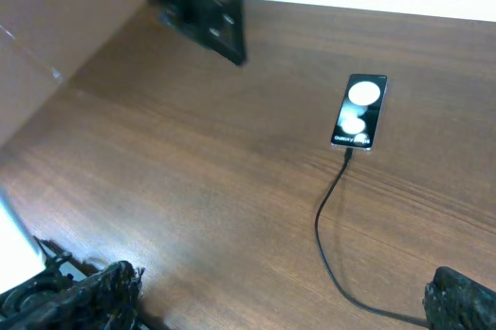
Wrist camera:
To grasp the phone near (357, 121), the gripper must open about 7.0 cm.
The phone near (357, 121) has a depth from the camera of 54.0 cm.
